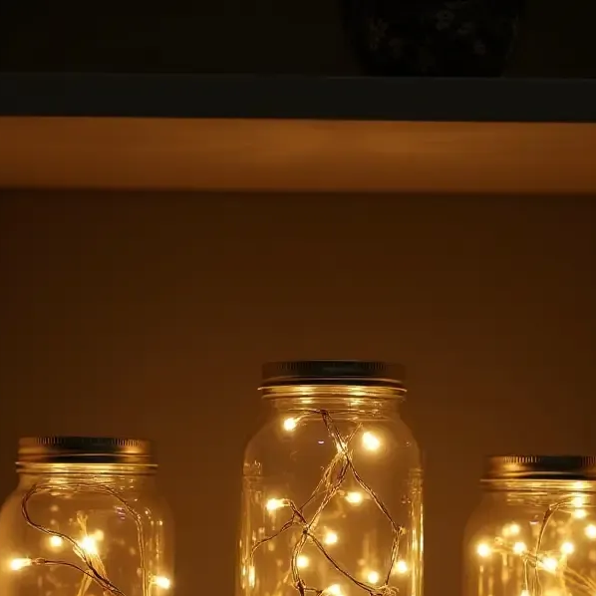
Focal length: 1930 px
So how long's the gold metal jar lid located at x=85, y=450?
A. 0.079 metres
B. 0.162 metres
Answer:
A
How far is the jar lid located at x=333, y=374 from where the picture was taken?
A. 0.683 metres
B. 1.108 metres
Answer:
B
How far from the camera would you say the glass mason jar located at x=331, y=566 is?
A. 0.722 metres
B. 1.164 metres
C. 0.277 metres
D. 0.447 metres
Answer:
B
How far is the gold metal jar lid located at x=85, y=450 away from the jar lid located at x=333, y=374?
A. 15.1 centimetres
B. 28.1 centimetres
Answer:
A
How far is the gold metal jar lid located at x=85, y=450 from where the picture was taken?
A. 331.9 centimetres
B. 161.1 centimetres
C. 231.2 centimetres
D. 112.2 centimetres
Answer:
D
